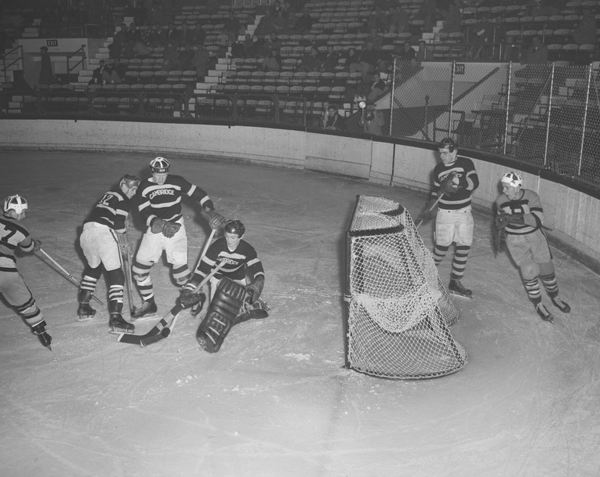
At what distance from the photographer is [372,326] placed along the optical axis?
7.45m

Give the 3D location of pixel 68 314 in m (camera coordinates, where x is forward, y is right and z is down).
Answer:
(8.10, -2.51, 0.82)

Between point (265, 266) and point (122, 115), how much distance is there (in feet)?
32.8

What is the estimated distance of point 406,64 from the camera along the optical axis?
17.0 metres

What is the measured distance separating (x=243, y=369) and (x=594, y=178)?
20.2 feet

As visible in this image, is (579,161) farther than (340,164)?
No

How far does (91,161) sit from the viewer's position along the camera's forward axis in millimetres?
16842

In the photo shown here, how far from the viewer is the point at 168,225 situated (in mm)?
7878

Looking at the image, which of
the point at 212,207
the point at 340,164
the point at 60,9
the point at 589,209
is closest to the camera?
the point at 212,207

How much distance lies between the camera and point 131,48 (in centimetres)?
2119

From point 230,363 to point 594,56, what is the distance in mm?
11375

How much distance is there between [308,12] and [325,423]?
16417 millimetres

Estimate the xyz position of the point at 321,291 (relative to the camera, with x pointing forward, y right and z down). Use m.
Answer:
(8.80, 0.25, 0.62)

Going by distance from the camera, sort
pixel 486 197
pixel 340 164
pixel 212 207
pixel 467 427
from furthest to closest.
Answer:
pixel 340 164 → pixel 486 197 → pixel 212 207 → pixel 467 427

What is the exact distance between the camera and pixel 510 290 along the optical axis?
8906mm

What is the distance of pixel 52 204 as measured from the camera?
12596 millimetres

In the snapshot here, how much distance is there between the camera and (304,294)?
8.70 metres

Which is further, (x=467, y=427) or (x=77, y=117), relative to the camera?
(x=77, y=117)

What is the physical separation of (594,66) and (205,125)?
839cm

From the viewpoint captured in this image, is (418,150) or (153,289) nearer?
(153,289)

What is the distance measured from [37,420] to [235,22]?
1699 cm

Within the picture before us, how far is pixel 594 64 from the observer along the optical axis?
14.3 meters

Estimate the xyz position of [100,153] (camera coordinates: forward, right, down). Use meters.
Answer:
(18.04, -4.82, -2.06)
